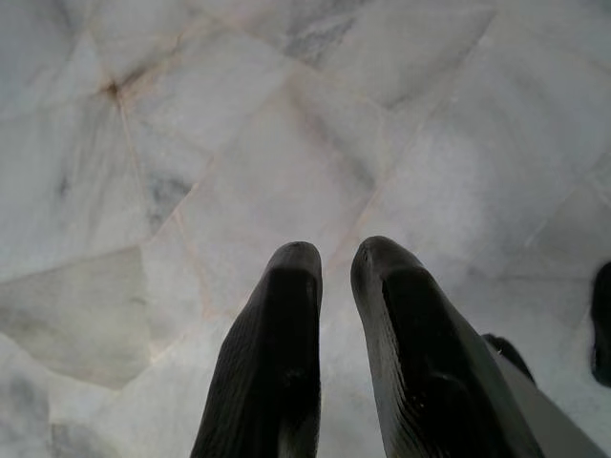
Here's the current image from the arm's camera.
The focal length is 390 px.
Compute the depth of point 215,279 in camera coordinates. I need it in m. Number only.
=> 0.729
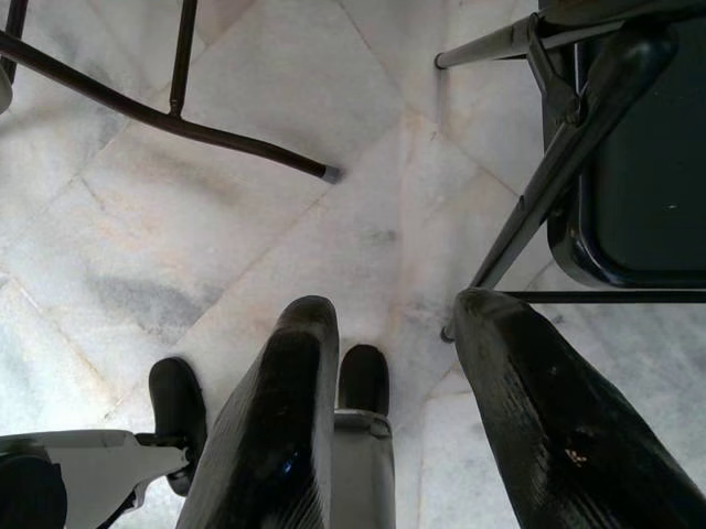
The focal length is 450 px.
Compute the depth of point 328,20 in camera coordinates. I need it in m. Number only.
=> 0.722
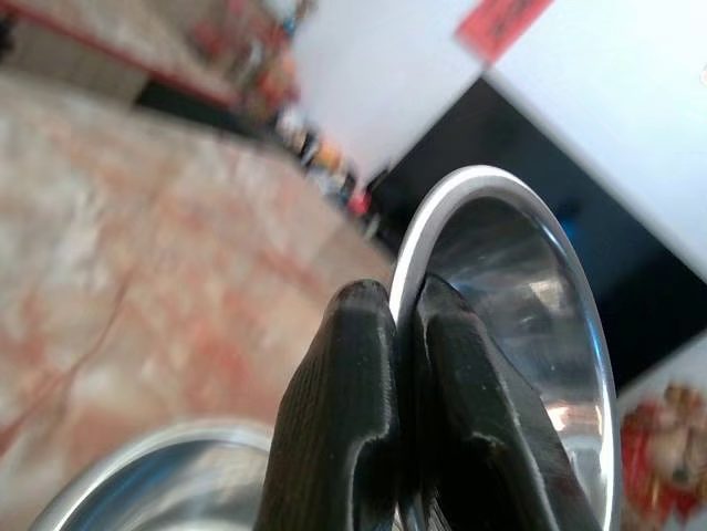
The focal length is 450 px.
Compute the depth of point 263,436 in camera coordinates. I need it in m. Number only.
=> 0.222
